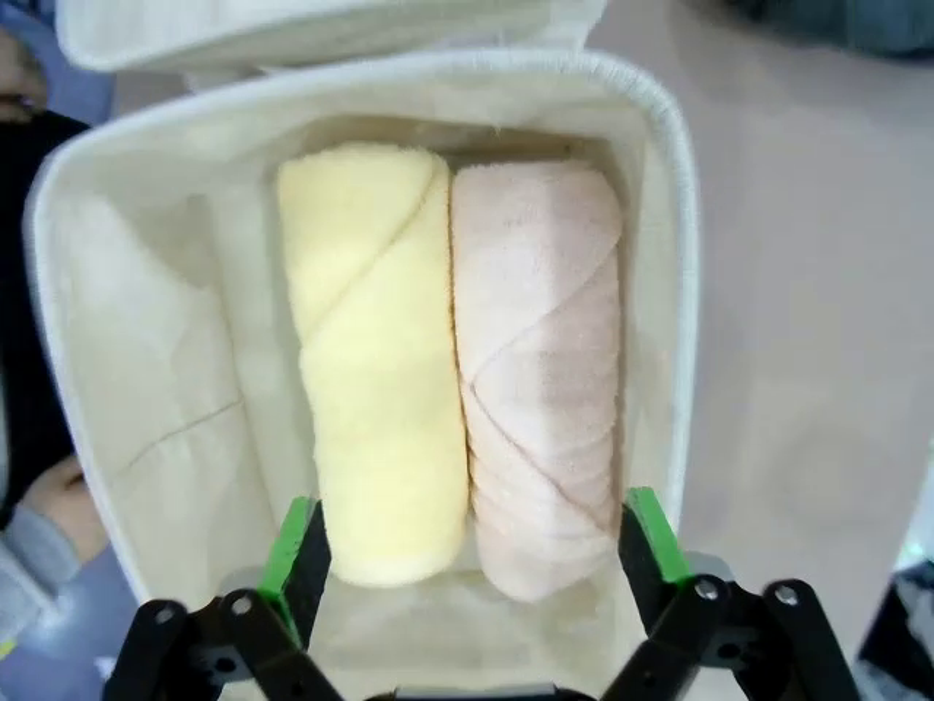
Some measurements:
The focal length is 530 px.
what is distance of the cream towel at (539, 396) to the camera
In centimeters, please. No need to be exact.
23 cm
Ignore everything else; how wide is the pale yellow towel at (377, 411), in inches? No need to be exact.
3 in
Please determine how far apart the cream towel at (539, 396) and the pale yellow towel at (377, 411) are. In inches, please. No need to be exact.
3 in
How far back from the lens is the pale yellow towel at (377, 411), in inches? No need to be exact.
9 in
